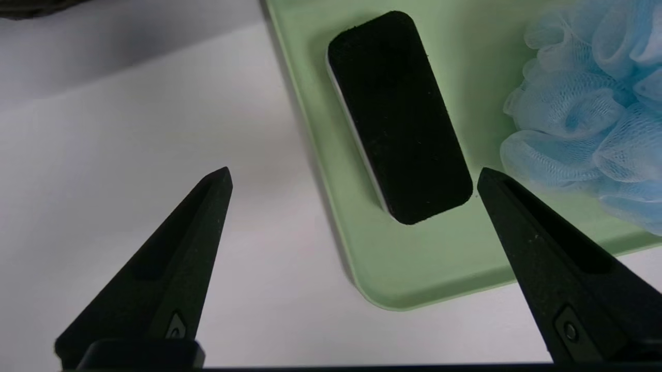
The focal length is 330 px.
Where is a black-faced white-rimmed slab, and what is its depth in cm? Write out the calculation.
Pixel: (398, 113)
Opposite edges: (362, 23), (437, 214)
Size in pixels = √((437 - 362)² + (214 - 23)²) = 205 px
Physical size ≈ 12.3 cm
Depth = focal length · physical size / size in pixels = 330 · 12.3 / 205 = 19.8 cm
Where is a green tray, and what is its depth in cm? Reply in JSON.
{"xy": [414, 269], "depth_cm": 25.0}
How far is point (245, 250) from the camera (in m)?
0.255
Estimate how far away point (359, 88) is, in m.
0.200
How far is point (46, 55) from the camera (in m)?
0.237
